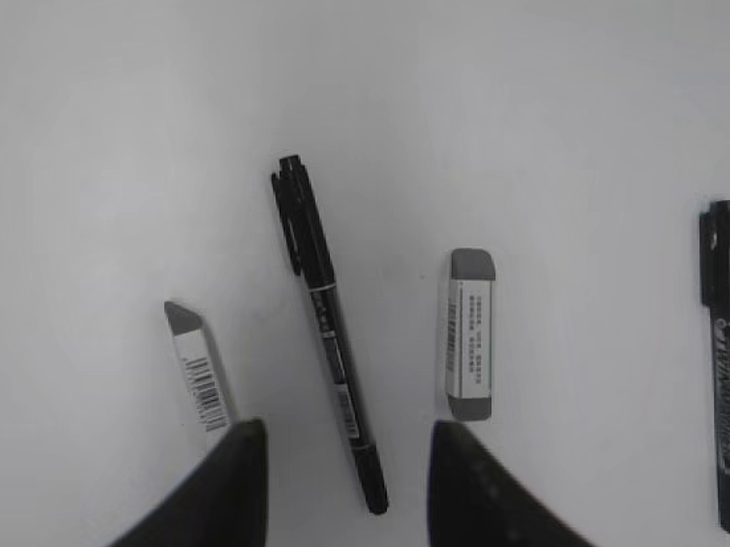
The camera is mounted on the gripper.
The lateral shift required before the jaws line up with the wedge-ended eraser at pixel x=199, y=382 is 5.1 cm to the left.
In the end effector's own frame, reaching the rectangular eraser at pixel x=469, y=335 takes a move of 4.8 cm to the right, 2.8 cm down and 12.8 cm forward.
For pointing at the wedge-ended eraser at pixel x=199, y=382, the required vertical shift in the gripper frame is down.
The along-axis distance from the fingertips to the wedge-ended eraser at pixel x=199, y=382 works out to 10.3 cm.
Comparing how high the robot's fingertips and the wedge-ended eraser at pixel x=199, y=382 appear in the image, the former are lower.
